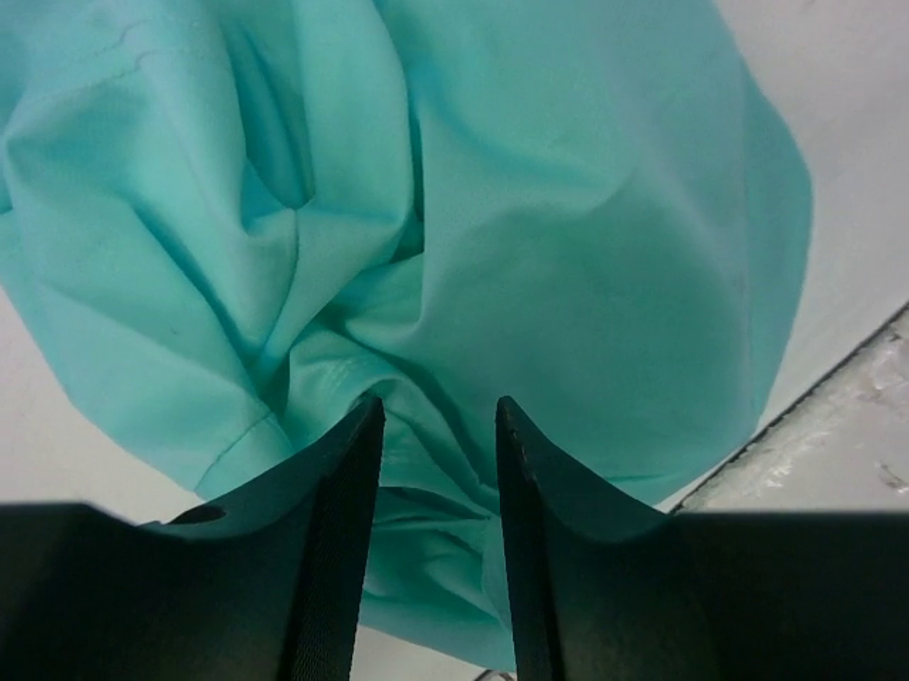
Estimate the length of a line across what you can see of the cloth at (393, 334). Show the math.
True size ~ 26.3 cm
Endpoints: (33, 334), (787, 334)
Size in pixels = 787 - 33 = 754 px
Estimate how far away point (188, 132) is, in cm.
14.8
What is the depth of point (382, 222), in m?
0.155
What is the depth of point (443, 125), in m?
0.154
